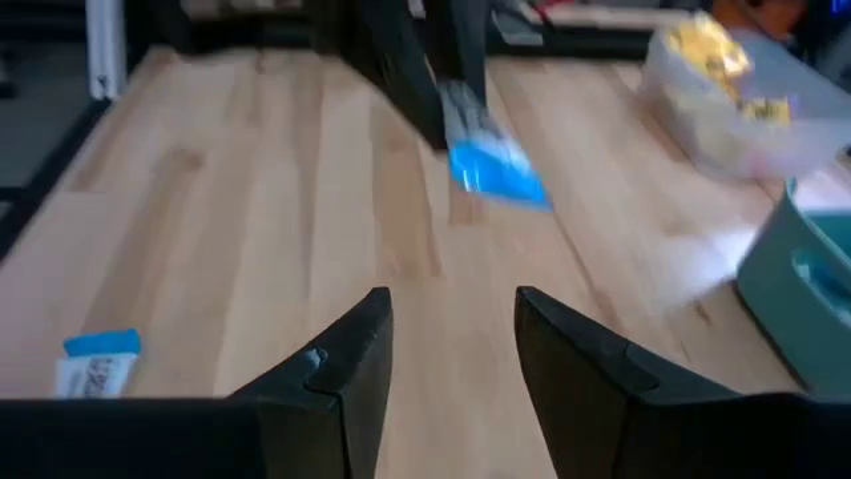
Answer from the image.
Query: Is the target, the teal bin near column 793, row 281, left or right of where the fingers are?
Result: right
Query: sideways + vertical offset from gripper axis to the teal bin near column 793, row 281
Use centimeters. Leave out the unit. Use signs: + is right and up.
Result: [20.4, -5.5]
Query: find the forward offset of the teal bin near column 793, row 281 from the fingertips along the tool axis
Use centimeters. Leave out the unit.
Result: 13.0
